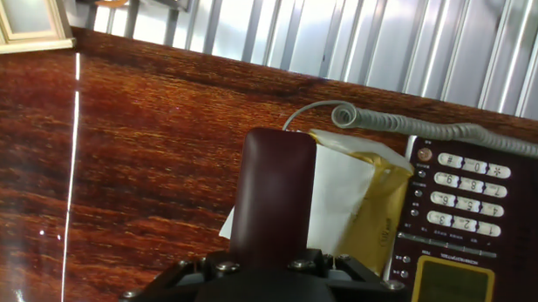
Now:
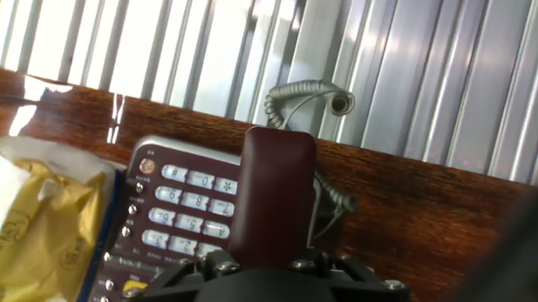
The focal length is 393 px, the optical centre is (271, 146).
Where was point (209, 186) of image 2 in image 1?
[482, 171]
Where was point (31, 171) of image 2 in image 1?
[374, 162]
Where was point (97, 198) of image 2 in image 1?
[404, 185]
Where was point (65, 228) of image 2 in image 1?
[380, 210]
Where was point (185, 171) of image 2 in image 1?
[459, 158]
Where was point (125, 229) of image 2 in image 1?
[414, 210]
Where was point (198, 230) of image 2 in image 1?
[476, 210]
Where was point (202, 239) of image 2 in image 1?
[479, 218]
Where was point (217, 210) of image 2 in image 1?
[490, 192]
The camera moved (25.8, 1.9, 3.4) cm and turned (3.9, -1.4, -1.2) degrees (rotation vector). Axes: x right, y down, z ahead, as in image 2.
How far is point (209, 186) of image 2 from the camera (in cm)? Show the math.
Match in image 1: (482, 171)
Lens distortion: small
Without the rotation = (482, 171) rotated by (-3.9, 1.4, 1.2) degrees = (495, 203)
Disparity in x = 495 - 209 = 286 px
Pixels from centre = 495 - 271 = 224 px
Depth = (focal length · move right - pixels from centre · move ahead) / disparity = (393 · 25.8 - 224 · 3.4) / 286 = (10139.4 - 761.6) / 286 = 9377.8 / 286 = 32.8 cm
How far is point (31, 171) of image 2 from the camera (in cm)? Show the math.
Match in image 1: (374, 162)
Lens distortion: small
Without the rotation = (374, 162) rotated by (-3.9, 1.4, 1.2) degrees = (384, 191)
Disparity in x = 384 - 31 = 353 px
Pixels from centre = 384 - 271 = 113 px
Depth = (focal length · move right - pixels from centre · move ahead) / disparity = (393 · 25.8 - 113 · 3.4) / 353 = (10139.4 - 384.2) / 353 = 9755.2 / 353 = 27.6 cm
